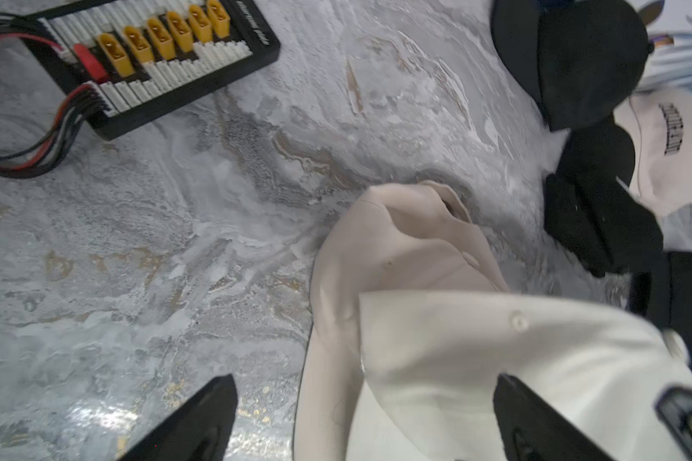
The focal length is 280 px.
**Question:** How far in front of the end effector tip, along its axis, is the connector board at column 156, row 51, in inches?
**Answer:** 6.2 in along the approach axis.

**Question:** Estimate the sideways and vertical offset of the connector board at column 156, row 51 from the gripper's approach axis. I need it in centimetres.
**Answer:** It's 14.0 cm to the left and 10.4 cm up in the gripper's frame.

